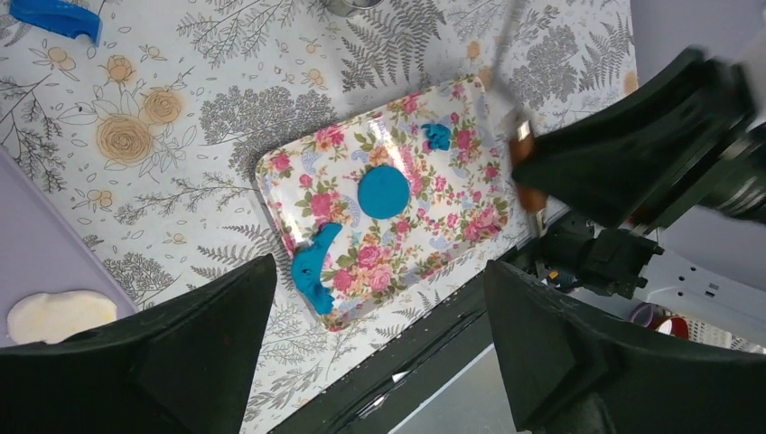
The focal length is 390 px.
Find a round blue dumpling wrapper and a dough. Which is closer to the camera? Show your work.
Round blue dumpling wrapper: at (384, 185), depth ≈ 44.1 cm
Dough: at (49, 316), depth ≈ 31.0 cm
Depths: 31.0 < 44.1
Closer: dough
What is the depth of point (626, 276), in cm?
47.9
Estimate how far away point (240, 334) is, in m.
0.114
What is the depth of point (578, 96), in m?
0.591
